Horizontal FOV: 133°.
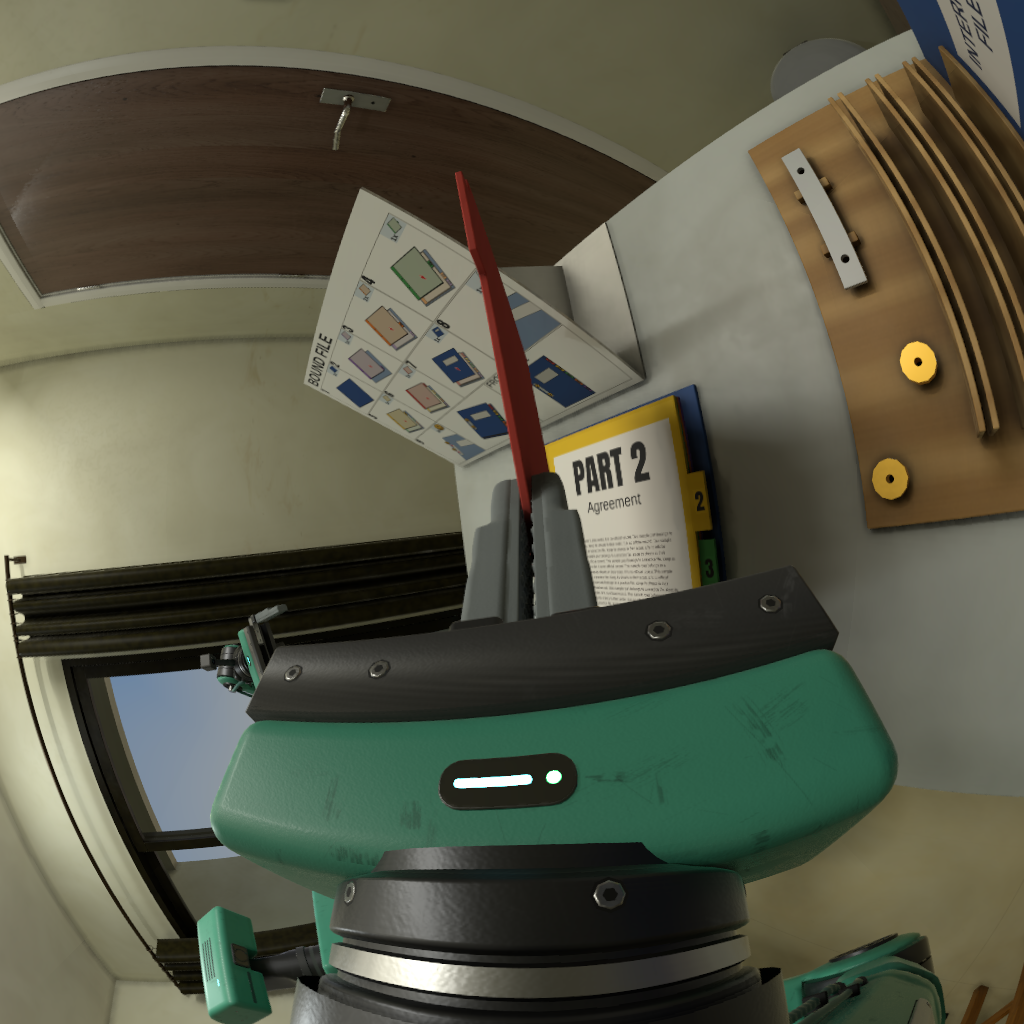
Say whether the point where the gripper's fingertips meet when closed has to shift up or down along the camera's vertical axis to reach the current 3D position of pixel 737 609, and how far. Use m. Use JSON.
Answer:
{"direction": "down", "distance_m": 0.022}

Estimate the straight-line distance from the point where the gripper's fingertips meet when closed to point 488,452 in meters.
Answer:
0.500

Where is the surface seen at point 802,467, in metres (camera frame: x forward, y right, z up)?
(0.270, 0.210, 0.032)

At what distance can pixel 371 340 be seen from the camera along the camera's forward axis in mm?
465

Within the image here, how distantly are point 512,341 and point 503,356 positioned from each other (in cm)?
7.7

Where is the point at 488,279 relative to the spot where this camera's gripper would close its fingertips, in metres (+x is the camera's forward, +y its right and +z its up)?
(-0.009, -0.016, 0.086)

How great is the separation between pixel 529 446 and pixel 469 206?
0.104 m

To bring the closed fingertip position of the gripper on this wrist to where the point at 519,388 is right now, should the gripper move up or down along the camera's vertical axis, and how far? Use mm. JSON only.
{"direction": "up", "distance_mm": 52}

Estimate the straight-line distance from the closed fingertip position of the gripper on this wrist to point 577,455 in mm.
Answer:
312

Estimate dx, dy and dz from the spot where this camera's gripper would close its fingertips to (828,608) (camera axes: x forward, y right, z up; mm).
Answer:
(91, 221, -75)

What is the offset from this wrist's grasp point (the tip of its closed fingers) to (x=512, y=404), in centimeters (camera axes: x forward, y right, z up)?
(-1.7, -0.7, 3.2)

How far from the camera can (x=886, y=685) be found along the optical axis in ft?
0.691

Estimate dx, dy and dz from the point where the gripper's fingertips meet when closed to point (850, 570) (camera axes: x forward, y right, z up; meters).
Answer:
(0.076, 0.228, -0.045)

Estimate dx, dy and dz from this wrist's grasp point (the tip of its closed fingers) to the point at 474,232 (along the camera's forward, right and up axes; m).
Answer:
(-0.025, -0.021, 0.098)

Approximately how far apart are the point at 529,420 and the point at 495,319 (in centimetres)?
7.8

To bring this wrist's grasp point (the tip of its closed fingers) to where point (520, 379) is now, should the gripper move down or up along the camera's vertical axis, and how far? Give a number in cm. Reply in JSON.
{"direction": "up", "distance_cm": 6.3}

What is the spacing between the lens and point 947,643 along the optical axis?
6.84 inches

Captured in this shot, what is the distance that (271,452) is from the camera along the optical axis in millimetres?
1508

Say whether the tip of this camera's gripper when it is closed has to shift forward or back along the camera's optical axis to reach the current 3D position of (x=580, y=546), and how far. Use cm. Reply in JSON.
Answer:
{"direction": "back", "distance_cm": 4.9}

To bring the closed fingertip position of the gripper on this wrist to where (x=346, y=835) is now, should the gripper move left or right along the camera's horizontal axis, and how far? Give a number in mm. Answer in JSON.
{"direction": "left", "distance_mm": 30}
